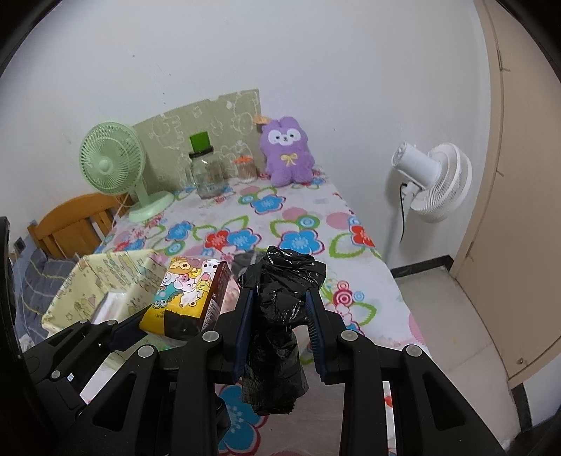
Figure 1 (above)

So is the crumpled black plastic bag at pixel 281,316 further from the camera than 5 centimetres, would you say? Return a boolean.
true
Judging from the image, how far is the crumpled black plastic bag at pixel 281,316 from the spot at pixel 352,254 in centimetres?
26.9
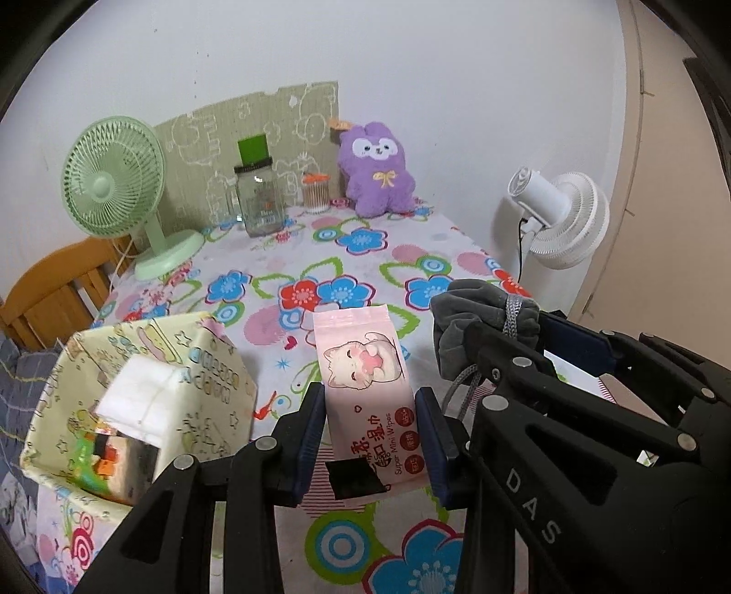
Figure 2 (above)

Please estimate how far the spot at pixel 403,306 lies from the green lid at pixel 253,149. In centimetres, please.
36.7
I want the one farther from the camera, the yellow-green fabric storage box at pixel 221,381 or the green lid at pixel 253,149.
green lid
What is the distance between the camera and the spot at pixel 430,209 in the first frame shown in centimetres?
54.0
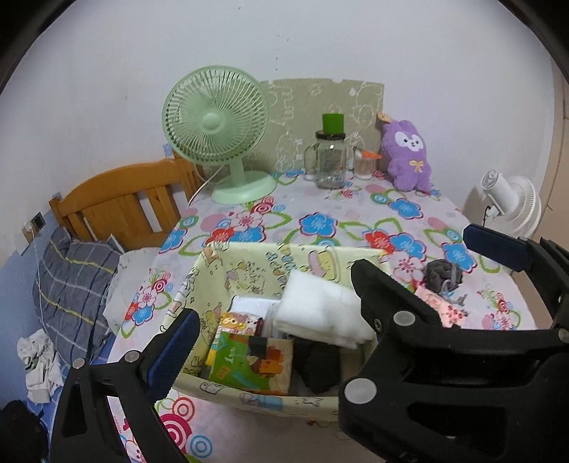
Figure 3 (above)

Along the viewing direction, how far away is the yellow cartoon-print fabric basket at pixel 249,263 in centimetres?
24.0
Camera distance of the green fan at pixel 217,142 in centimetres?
37.5
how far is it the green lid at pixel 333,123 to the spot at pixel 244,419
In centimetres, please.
54.9
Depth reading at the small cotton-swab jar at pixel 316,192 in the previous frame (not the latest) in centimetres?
51.6
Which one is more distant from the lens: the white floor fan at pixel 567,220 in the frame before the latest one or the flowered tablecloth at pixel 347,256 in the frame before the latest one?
white floor fan
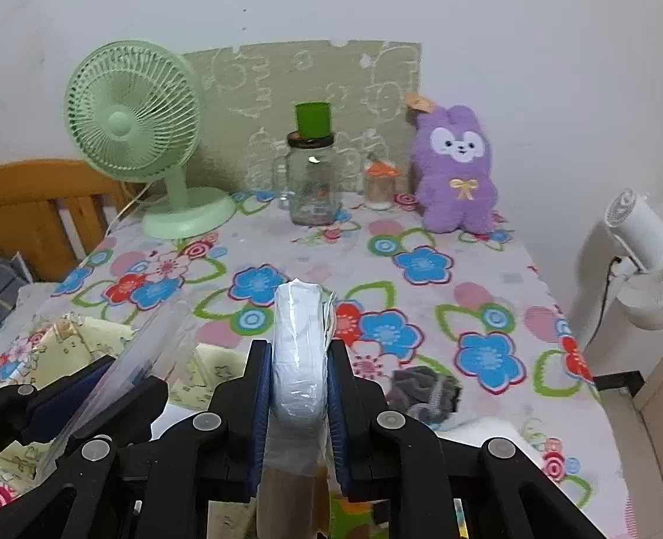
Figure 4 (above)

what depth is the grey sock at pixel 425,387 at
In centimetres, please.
28.1
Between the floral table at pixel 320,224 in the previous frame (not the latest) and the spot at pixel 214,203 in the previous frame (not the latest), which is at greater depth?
spot at pixel 214,203 in the previous frame (not the latest)
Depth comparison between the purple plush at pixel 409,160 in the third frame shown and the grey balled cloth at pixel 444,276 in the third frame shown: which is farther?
purple plush
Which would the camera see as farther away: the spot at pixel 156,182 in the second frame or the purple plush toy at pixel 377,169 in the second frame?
purple plush toy at pixel 377,169 in the second frame
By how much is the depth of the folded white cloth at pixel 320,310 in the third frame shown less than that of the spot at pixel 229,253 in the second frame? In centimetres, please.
26.2
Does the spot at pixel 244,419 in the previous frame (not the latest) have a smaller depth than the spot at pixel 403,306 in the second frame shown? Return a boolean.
true
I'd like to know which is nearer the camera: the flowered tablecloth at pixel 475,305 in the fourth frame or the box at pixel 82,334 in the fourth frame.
box
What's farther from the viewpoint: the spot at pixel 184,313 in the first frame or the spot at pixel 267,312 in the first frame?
spot at pixel 184,313 in the first frame
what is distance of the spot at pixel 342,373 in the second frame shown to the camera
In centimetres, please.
12.3
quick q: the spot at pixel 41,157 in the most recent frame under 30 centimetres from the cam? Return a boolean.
false
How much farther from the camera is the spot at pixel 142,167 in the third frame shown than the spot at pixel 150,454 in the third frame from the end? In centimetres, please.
43.8
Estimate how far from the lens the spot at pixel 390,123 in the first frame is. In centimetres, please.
61.3
